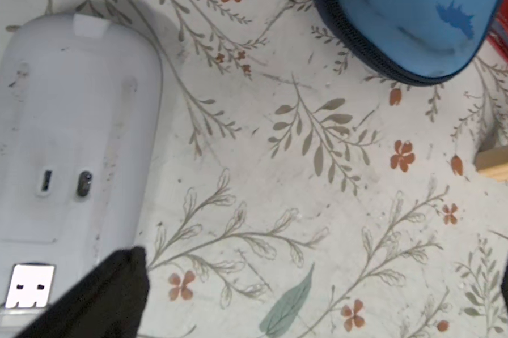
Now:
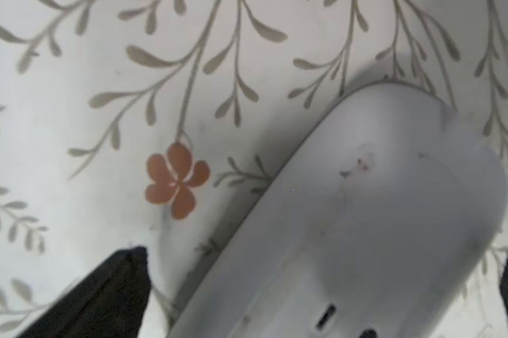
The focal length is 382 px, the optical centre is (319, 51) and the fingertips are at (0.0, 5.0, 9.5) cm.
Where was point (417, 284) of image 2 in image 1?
[102, 127]
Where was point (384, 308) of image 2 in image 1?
[86, 153]
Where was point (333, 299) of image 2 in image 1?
[46, 166]
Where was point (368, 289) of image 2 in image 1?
[68, 147]
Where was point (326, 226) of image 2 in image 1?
[15, 123]
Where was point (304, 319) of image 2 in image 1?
[30, 190]
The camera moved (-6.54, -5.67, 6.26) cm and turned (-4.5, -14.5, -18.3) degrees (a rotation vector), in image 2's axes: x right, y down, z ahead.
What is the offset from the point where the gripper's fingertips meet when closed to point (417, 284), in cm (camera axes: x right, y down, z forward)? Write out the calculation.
Match in image 1: (102, 127)
Lens distortion: small
With the camera's turn undone = (102, 127) rotated by (4.5, 14.5, 18.3) degrees = (209, 41)
Disparity in y = 41 - 284 = -243 px
Pixels from centre = 41 - 51 = -10 px
Depth = (focal length * move down - pixels from centre * move ahead) / disparity = (382 * (-5.67) - (-10) * 6.26) / (-243) = (-2165.94 - (-62.6)) / (-243) = -2103.34 / (-243) = 8.7 cm
Right of the camera ~ 2.2 cm
Down from the camera ~ 5.0 cm
Offset = (right, down, depth) - fingertips = (2.2, 5.0, 8.7) - (0.0, 5.0, 9.5) = (2.2, 0.0, -0.8) cm
Between the fingers? maybe
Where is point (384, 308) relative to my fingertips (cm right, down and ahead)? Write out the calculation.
Match in image 1: (86, 153)
Lens distortion: small
With the camera's turn undone = (86, 153) rotated by (4.5, 14.5, 18.3) degrees = (191, 58)
Disparity in y = 58 - 308 = -250 px
Pixels from centre = 58 - 51 = 7 px
Depth = (focal length * move down - pixels from centre * move ahead) / disparity = (382 * (-5.67) - 7 * 6.26) / (-250) = (-2165.94 - 43.82) / (-250) = -2209.76 / (-250) = 8.8 cm
Right of the camera ~ 1.5 cm
Down from the camera ~ 5.6 cm
Offset = (right, down, depth) - fingertips = (1.5, 5.6, 8.8) - (0.0, 5.0, 9.5) = (1.5, 0.6, -0.7) cm
Between the fingers? yes
